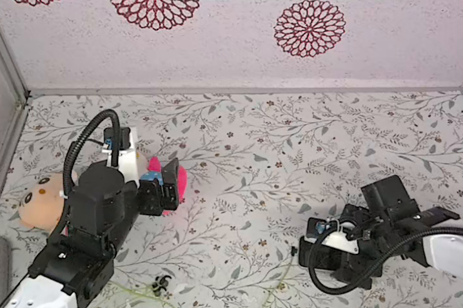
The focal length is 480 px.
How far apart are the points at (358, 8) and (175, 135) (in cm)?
52.0
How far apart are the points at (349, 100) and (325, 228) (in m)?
0.517
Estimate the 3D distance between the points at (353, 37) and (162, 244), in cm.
66.3
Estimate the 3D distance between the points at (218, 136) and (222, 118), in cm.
6.0
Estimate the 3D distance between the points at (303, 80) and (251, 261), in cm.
53.4
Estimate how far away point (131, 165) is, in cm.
68.8
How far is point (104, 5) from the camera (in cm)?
108.7
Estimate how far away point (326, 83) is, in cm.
128.0
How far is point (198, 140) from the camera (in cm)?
113.8
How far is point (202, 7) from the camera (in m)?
1.093
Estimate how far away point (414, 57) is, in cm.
121.6
